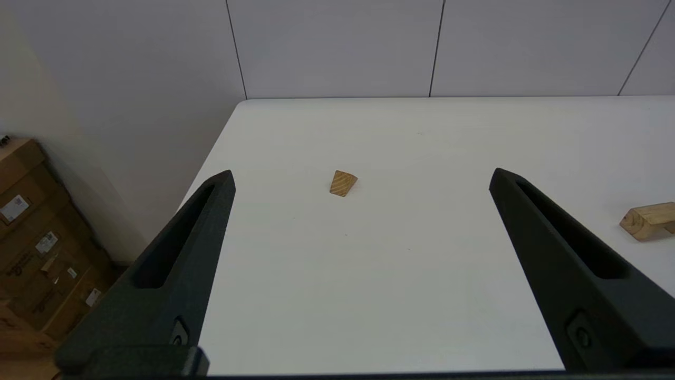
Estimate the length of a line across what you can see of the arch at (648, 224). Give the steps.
Real size ≈ 4.0 cm
Edges: (646, 206), (651, 238)
Size in the image = √((651 − 646)² + (238 − 206)²) = 32 px
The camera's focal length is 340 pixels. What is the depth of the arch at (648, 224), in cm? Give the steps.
Depth = focal length × real size / size in the image = 340 × 4.0 / 32 = 42.5 cm
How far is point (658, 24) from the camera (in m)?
0.634
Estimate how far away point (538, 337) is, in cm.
32.9
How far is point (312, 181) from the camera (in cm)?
51.9
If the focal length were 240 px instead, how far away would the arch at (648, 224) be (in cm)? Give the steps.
Depth = focal length × real size / size in the image = 240 × 4.0 / 32 = 30.0 cm
